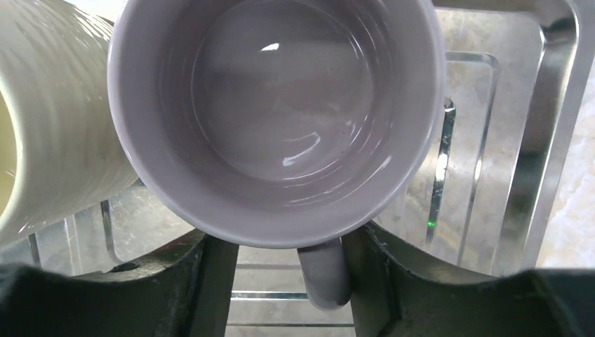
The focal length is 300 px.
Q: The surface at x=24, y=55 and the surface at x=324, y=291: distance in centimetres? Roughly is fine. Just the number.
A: 12
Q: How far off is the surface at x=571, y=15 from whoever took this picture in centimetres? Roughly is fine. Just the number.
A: 16
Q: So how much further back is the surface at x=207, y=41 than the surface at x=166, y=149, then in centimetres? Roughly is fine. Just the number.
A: 3
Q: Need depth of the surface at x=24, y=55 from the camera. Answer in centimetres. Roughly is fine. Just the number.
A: 8
